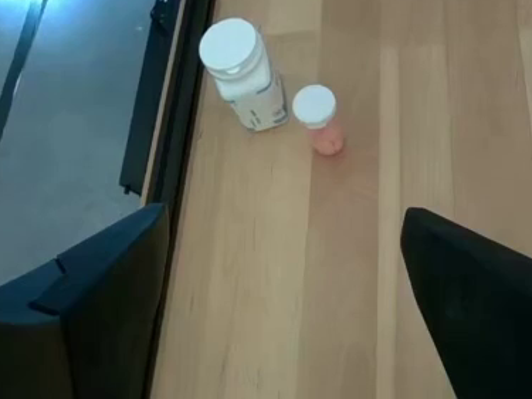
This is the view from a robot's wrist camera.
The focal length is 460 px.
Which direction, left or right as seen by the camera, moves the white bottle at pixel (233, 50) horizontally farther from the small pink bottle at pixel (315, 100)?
left

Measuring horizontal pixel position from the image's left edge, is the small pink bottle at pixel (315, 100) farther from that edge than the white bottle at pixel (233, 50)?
yes

